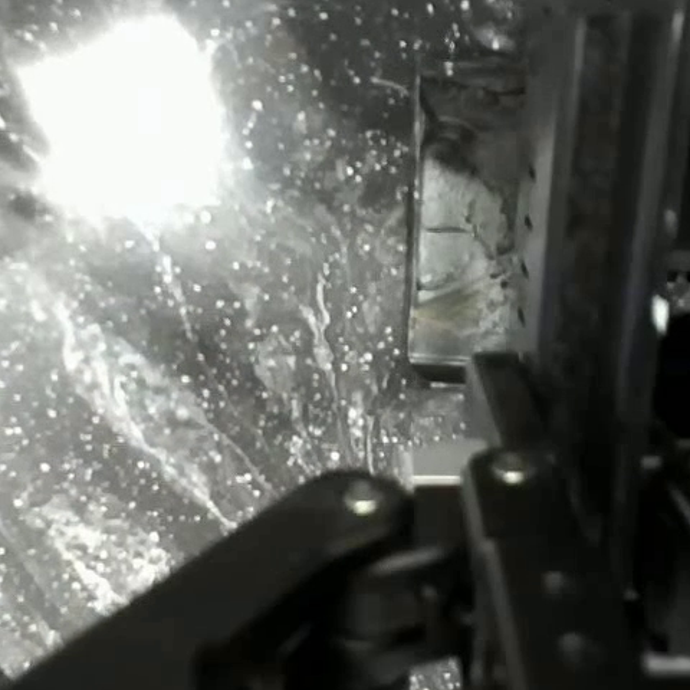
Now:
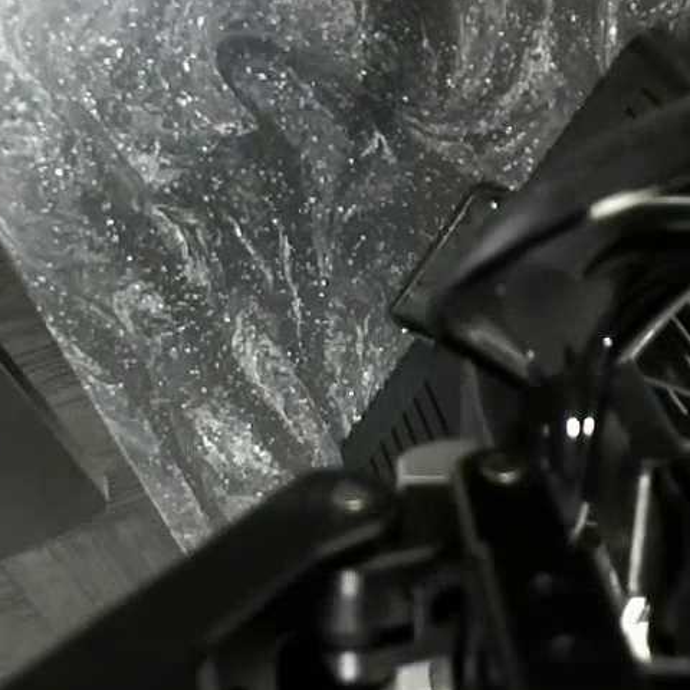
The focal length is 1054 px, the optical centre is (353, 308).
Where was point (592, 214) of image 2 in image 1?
moved
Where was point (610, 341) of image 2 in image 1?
moved
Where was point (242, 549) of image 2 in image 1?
on the gripper
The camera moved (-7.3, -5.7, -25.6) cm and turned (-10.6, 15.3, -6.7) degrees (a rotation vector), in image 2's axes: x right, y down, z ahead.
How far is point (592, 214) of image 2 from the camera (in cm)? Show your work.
In image 1: it moved, so can't triangulate
Depth: about 13.2 cm
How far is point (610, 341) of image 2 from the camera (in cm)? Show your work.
In image 1: it moved, so can't triangulate
Depth: about 14.3 cm
